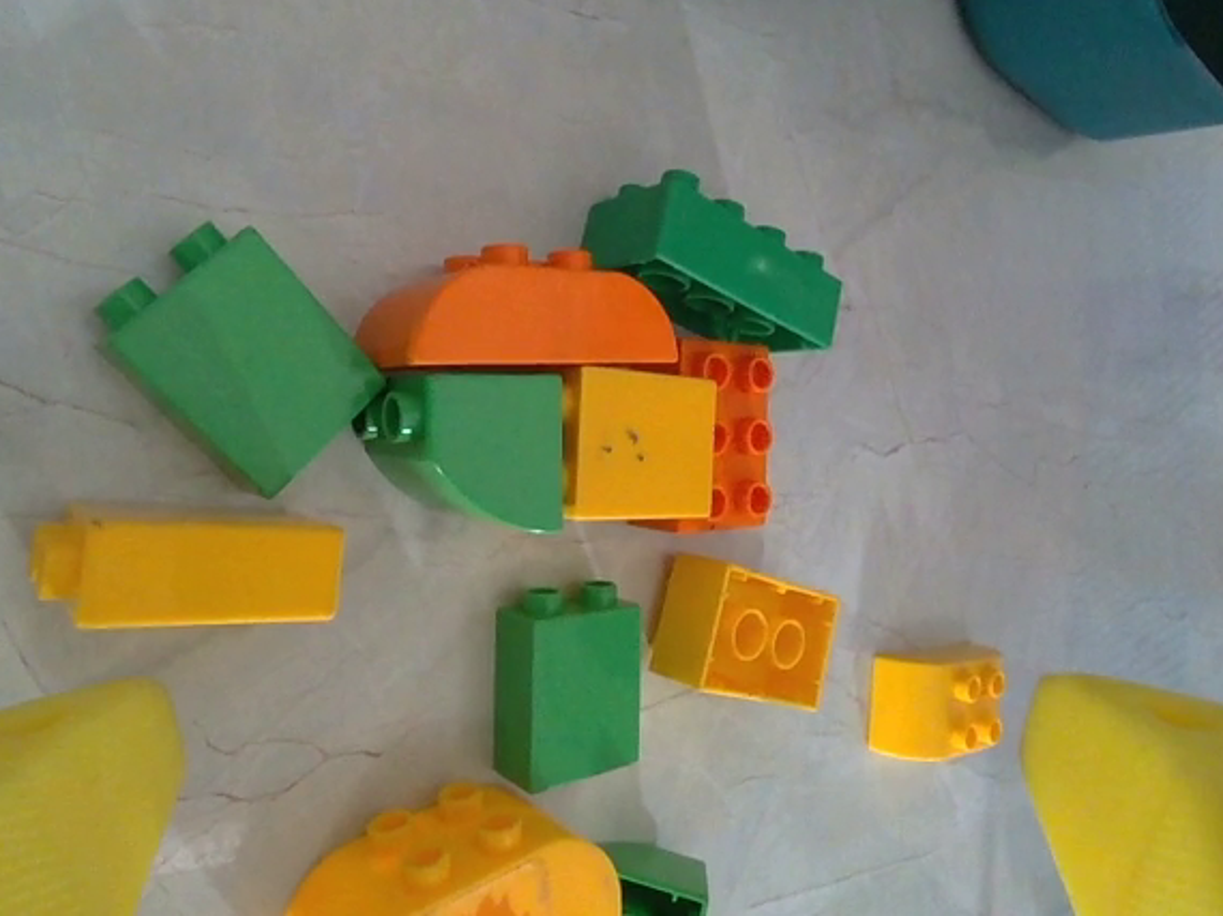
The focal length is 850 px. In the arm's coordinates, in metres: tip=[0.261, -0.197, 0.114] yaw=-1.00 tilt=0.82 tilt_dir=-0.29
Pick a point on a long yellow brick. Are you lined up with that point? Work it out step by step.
Long yellow brick: at (187, 567)
Where the gripper would land, going straight down: (291, 599)
Gap right in the picture ≈ -0.027 m
Gap up in the picture ≈ 0.012 m
Picture right, in the arm's axes = (cos(yaw), sin(yaw)) = (cos(-1.00), sin(-1.00)) = (0.540, -0.841)
Picture up, in the arm's axes = (-sin(yaw), cos(yaw)) = (0.841, 0.540)
Move = gap right × picture right + gap up × picture up = -0.027 × (0.540, -0.841) + 0.012 × (0.841, 0.540) = (-0.004, 0.029) m
Target = tip + move = (0.261, -0.197) + (-0.004, 0.029) = (0.257, -0.168) m
Length of the move = √((-0.004)² + 0.029²) = 0.029 m
Lined up (within 0.02 m)? 0.029 ≥ 0.02, so no
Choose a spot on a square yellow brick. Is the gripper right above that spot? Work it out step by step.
Square yellow brick: at (743, 631)
Where the gripper would land, going straight down: (291, 599)
Gap right in the picture ≈ 0.110 m
Gap up in the picture ≈ -0.019 m
Picture right, in the arm's axes = (cos(yaw), sin(yaw)) = (cos(-1.00), sin(-1.00)) = (0.540, -0.841)
Picture up, in the arm's axes = (-sin(yaw), cos(yaw)) = (0.841, 0.540)
Move = gap right × picture right + gap up × picture up = 0.110 × (0.540, -0.841) + (-0.019) × (0.841, 0.540) = (0.043, -0.103) m
Target = tip + move = (0.261, -0.197) + (0.043, -0.103) = (0.304, -0.300) m
Length of the move = √(0.043² + (-0.103)²) = 0.112 m
Lined up (within 0.02 m)? 0.112 ≥ 0.02, so no
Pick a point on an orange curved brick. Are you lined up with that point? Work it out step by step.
Orange curved brick: at (520, 316)
Where the gripper would land, going straight down: (291, 599)
Gap right in the picture ≈ 0.032 m
Gap up in the picture ≈ 0.055 m
Picture right, in the arm's axes = (cos(yaw), sin(yaw)) = (cos(-1.00), sin(-1.00)) = (0.540, -0.841)
Picture up, in the arm's axes = (-sin(yaw), cos(yaw)) = (0.841, 0.540)
Move = gap right × picture right + gap up × picture up = 0.032 × (0.540, -0.841) + 0.055 × (0.841, 0.540) = (0.064, 0.003) m
Target = tip + move = (0.261, -0.197) + (0.064, 0.003) = (0.325, -0.194) m
Length of the move = √(0.064² + 0.003²) = 0.064 m
Lined up (within 0.02 m)? 0.064 ≥ 0.02, so no
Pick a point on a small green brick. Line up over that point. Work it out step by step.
Small green brick: at (567, 685)
Where the gripper would land, going straight down: (291, 599)
Gap right in the picture ≈ 0.057 m
Gap up in the picture ≈ -0.024 m
Picture right, in the arm's axes = (cos(yaw), sin(yaw)) = (cos(-1.00), sin(-1.00)) = (0.540, -0.841)
Picture up, in the arm's axes = (-sin(yaw), cos(yaw)) = (0.841, 0.540)
Move = gap right × picture right + gap up × picture up = 0.057 × (0.540, -0.841) + (-0.024) × (0.841, 0.540) = (0.011, -0.061) m
Target = tip + move = (0.261, -0.197) + (0.011, -0.061) = (0.272, -0.258) m
Length of the move = √(0.011² + (-0.061)²) = 0.062 m
Already lined up (within 0.02 m)? 0.062 ≥ 0.02, so no
